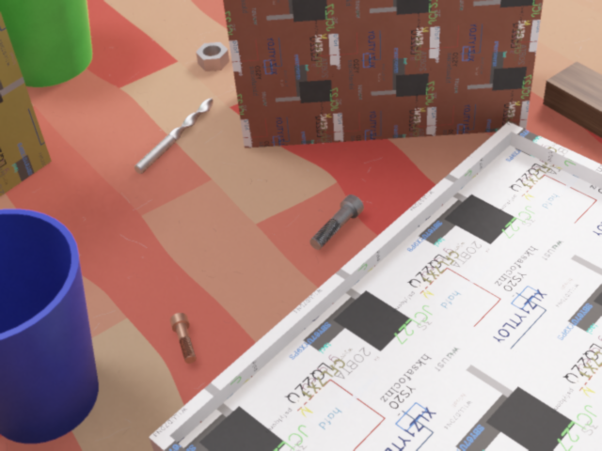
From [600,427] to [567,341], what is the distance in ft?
0.16

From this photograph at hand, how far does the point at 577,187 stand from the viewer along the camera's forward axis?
535 mm

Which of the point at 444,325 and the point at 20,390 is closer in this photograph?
the point at 20,390

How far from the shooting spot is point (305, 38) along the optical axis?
526 millimetres

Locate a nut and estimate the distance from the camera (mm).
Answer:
(213,56), 637 mm

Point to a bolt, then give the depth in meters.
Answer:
(339, 219), 0.520 meters

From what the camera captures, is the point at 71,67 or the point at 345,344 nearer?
the point at 345,344

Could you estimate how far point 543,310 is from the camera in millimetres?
474

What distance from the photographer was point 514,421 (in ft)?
1.41

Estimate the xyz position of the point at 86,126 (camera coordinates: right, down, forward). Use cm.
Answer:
(-14.0, -6.5, 61.0)

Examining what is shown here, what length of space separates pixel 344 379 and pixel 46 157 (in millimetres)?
250

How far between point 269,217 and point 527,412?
7.33 inches

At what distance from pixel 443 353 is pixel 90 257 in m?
0.20

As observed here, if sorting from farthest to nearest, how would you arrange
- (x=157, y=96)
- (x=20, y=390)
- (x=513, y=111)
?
(x=157, y=96), (x=513, y=111), (x=20, y=390)

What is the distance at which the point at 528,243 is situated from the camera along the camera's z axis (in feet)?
1.66

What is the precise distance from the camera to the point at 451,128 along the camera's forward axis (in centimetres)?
57.4

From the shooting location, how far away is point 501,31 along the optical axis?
0.53m

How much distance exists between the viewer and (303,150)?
57.8 centimetres

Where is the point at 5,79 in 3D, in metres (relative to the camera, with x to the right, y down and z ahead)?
(-0.168, -0.083, 0.531)
